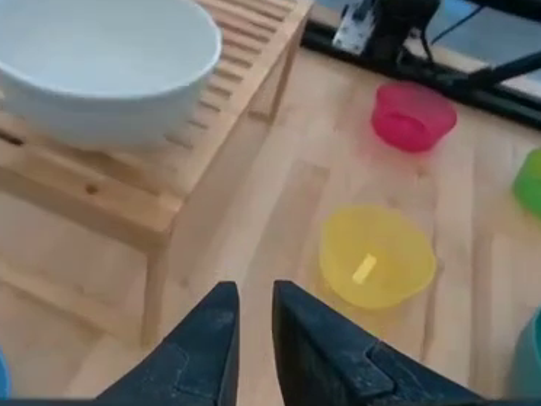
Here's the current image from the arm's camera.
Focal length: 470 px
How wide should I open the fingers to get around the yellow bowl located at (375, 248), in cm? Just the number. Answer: 11.6
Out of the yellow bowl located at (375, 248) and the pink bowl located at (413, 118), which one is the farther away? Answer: pink bowl
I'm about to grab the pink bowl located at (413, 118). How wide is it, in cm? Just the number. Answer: 10.8
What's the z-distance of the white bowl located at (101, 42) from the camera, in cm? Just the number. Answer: 34.9
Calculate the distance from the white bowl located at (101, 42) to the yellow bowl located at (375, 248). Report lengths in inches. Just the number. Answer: 14.1
